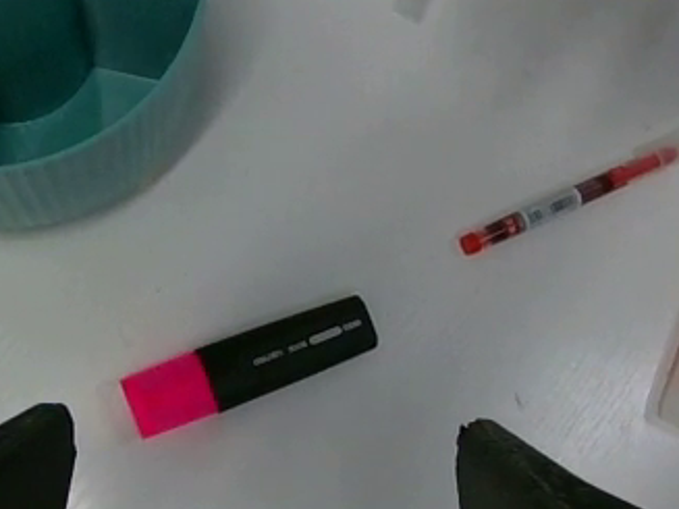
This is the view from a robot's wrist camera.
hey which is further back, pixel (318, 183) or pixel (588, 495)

pixel (318, 183)

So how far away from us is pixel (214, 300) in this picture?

about 34.0 centimetres

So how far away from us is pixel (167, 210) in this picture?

about 34.4 centimetres

